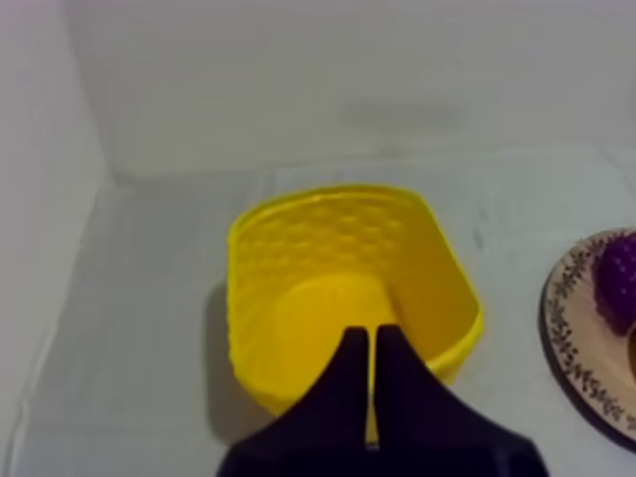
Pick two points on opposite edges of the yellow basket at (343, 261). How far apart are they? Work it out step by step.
Real size ≈ 19.2 cm
Edges: (228, 314), (460, 271)
Size in the image = √((460 - 228)² + (314 - 271)²) = 236 px
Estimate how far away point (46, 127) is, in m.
0.52
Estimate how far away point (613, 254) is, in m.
0.49
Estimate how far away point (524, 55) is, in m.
0.66
